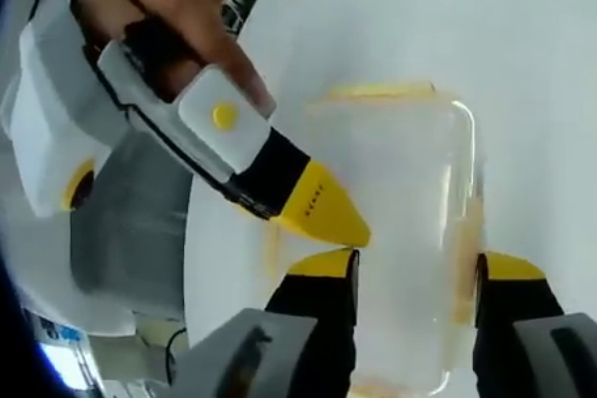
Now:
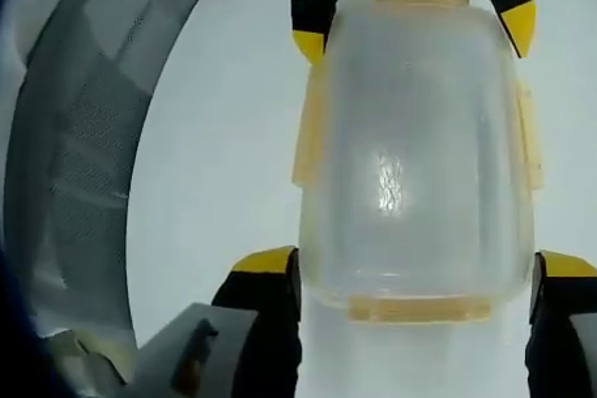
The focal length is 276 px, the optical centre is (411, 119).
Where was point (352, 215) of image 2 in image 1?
hidden
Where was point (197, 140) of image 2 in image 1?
hidden
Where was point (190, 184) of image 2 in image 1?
hidden
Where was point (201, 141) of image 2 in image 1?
hidden
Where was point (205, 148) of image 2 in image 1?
hidden
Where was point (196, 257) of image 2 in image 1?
[238, 250]
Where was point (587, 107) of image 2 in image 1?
out of view
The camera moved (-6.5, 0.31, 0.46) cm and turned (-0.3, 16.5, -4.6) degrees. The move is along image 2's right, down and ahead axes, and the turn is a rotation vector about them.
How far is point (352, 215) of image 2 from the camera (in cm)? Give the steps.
Match in image 1: hidden, so can't triangulate
Estimated depth ≈ 11.1 cm
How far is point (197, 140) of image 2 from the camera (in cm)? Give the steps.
Match in image 1: hidden, so can't triangulate
Estimated depth ≈ 19.0 cm
